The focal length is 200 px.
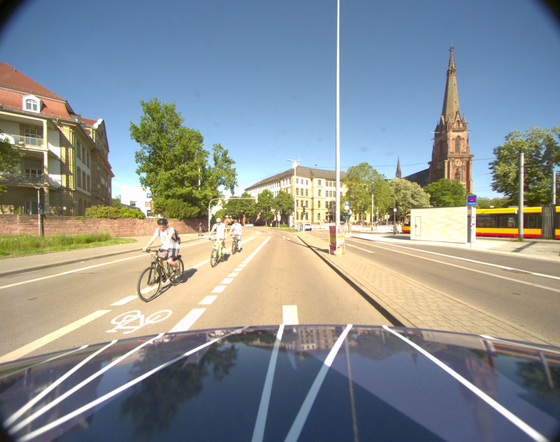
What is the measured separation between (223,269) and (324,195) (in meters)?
75.2

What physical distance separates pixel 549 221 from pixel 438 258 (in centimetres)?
1950

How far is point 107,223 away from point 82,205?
1643 centimetres

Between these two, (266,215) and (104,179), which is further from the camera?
(266,215)

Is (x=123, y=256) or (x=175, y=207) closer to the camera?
(x=123, y=256)

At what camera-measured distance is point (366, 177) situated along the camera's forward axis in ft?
215

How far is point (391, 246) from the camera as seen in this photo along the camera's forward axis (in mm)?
14483

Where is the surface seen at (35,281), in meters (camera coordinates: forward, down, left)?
(6.65, 1.99, 8.00)

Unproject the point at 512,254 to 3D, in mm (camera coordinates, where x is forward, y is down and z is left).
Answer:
(10713, 1806, -12727)

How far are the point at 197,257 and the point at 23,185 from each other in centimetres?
2937

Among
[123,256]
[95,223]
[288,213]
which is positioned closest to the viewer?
[123,256]

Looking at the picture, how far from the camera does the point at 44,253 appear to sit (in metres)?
10.6

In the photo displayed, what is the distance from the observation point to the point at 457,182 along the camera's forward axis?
245ft

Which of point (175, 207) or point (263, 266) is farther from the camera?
point (175, 207)

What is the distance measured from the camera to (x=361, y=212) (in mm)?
72993

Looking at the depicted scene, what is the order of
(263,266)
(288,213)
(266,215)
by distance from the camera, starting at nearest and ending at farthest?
(263,266) → (288,213) → (266,215)

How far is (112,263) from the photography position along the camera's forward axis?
9.50 meters

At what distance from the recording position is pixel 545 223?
18.5 meters

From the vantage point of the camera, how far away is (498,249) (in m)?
12.9

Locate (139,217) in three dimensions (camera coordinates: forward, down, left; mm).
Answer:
(23974, -435, 16579)

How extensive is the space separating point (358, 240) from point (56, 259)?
21.2 meters

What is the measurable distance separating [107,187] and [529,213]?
7286 centimetres

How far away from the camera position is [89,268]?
27.7 ft
